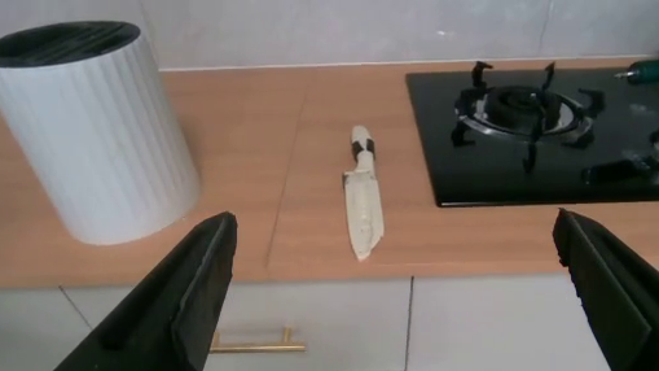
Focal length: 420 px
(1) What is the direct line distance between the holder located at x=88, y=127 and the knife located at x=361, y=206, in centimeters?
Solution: It comes to 27.3 cm.
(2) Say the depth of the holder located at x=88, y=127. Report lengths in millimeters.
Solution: 376 mm or so.
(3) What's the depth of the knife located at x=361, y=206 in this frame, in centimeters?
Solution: Roughly 48.1 cm from the viewpoint.
